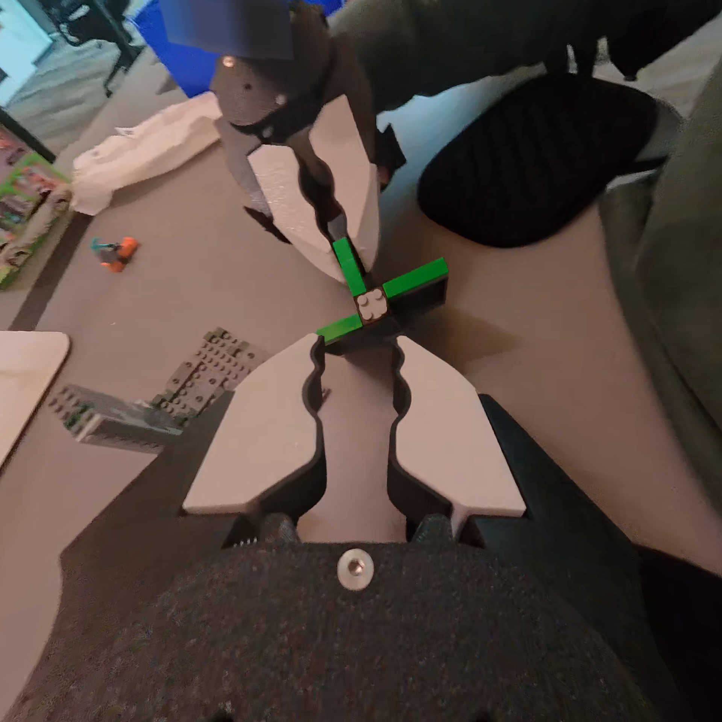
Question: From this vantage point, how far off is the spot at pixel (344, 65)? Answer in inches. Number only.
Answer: 6.4

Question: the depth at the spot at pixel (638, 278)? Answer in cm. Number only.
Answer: 17.0

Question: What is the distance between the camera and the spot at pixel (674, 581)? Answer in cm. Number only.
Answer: 12.5

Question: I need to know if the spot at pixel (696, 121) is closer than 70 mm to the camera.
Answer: no

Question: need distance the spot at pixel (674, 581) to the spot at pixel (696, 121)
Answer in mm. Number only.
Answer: 208

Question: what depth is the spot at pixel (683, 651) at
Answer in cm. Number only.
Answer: 11.4

